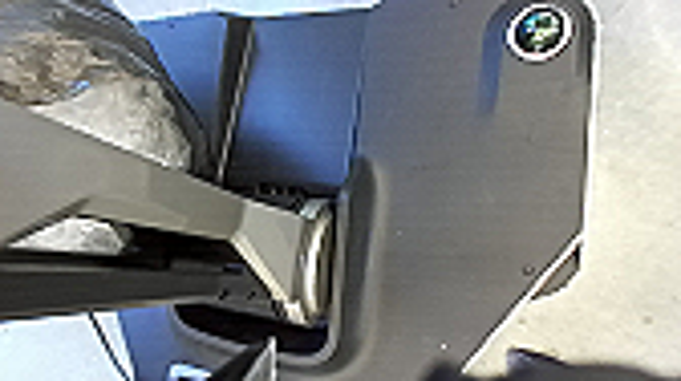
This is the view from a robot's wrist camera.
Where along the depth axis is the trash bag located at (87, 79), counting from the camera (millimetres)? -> Looks like 274 mm.
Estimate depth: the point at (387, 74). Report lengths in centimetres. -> Approximately 39.0 cm.
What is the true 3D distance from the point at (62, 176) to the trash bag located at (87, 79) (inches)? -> 6.4 in or so.
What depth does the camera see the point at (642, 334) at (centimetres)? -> The camera is 54.7 cm from the point at (642, 334).
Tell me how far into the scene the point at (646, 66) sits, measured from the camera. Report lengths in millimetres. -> About 542 mm.
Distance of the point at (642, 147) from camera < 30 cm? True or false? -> False.
